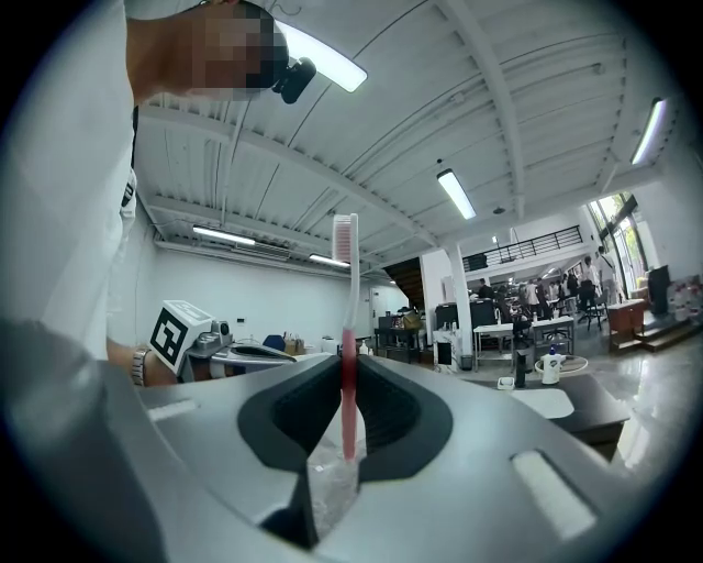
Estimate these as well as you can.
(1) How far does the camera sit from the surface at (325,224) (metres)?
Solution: 3.109
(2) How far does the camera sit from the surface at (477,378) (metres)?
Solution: 2.092
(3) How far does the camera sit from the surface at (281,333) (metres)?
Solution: 4.161
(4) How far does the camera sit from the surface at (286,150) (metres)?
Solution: 1.435
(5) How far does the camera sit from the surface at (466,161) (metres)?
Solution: 1.567
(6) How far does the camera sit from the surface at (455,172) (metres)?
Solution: 1.774
